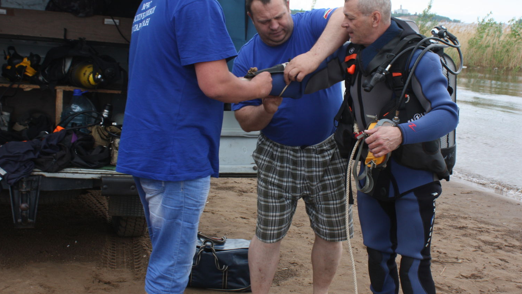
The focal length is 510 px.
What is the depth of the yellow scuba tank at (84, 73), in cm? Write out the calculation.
Endpoints: (70, 75), (102, 75)
True span ≈ 30.5 cm
Apparent span = 102 - 70 = 32 px
Depth = focal length * true span / apparent span = 510 * 30.5 / 32 = 486.1 cm
